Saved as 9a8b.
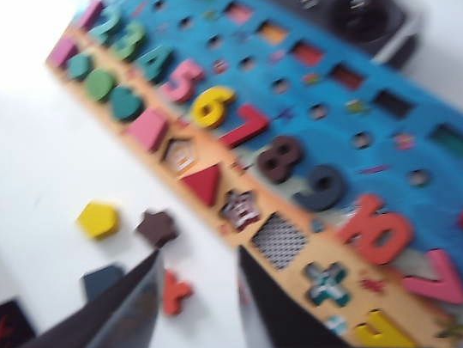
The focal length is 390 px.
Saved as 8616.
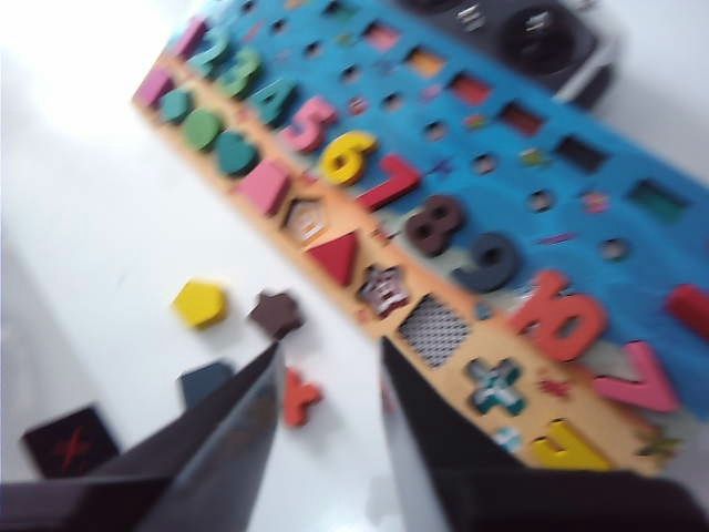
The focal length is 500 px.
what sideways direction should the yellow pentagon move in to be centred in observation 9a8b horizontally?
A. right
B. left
A
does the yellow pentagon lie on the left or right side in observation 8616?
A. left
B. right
A
